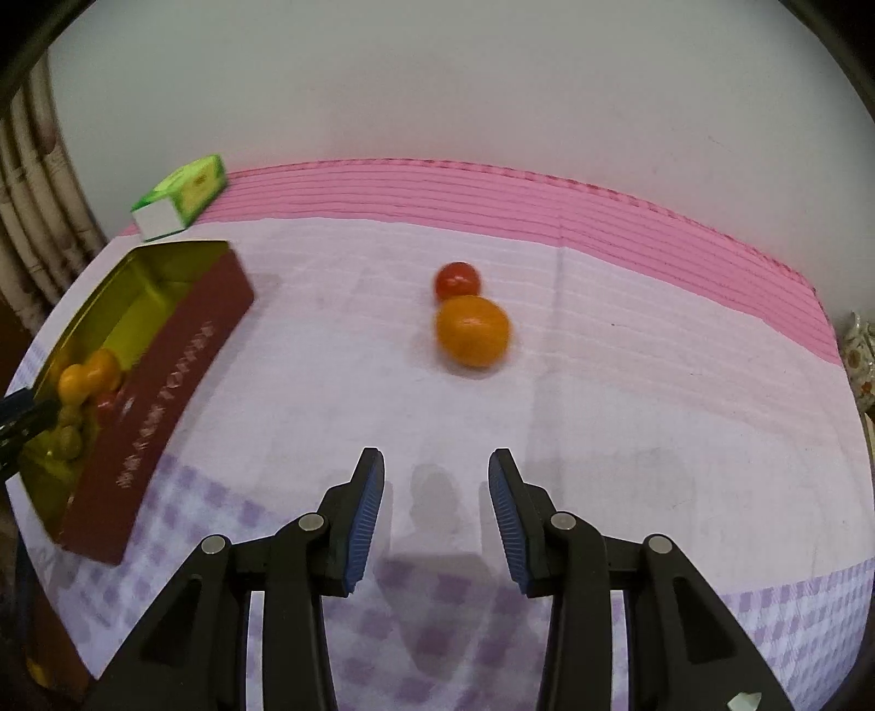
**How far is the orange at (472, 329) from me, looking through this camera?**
16.8 centimetres.

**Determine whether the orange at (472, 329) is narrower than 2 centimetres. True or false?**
False.

